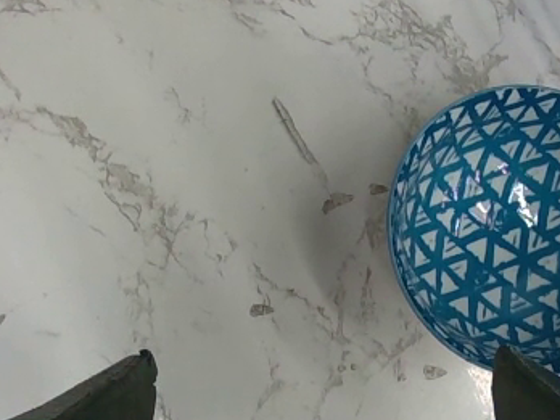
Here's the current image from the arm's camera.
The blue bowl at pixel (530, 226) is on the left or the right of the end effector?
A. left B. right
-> B. right
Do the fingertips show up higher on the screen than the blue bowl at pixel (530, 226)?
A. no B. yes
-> A. no
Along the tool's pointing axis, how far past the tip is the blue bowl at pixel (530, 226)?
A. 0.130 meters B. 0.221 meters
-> A. 0.130 meters
